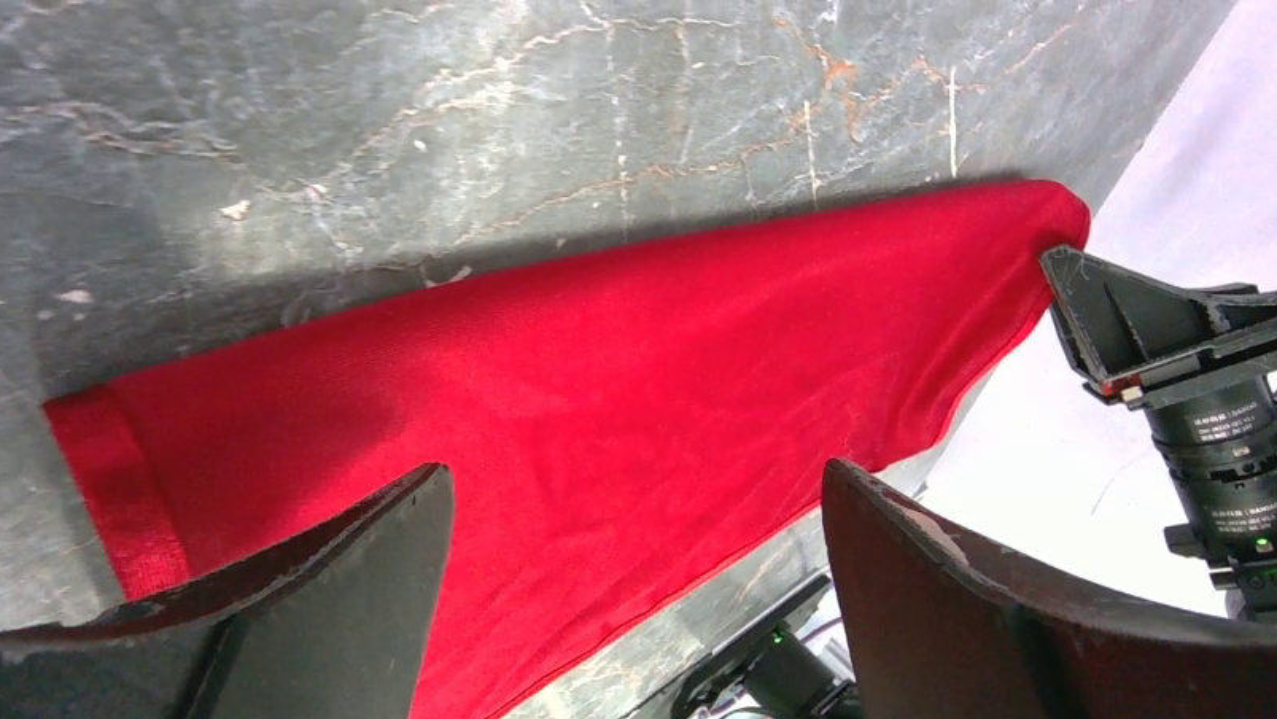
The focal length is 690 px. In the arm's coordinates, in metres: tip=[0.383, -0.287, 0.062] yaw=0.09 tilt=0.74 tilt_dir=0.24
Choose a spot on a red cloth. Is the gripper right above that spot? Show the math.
Red cloth: at (633, 385)
Spot straight below the gripper: (513, 364)
Offset right in the picture ≈ 0.042 m
Offset up in the picture ≈ -0.038 m
Picture right, in the arm's axes = (cos(yaw), sin(yaw)) = (cos(0.09), sin(0.09)) = (0.996, 0.090)
Picture up, in the arm's axes = (-sin(yaw), cos(yaw)) = (-0.090, 0.996)
Move = offset right * picture right + offset up * picture up = 0.042 * (0.996, 0.090) + (-0.038) * (-0.090, 0.996) = (0.045, -0.034) m
Target = tip + move = (0.383, -0.287) + (0.045, -0.034) = (0.428, -0.321) m
Length of the move = sqrt(0.045^2 + (-0.034)^2) = 0.056 m
Lined up (within 0.02 m)? 0.056 >= 0.02, so no
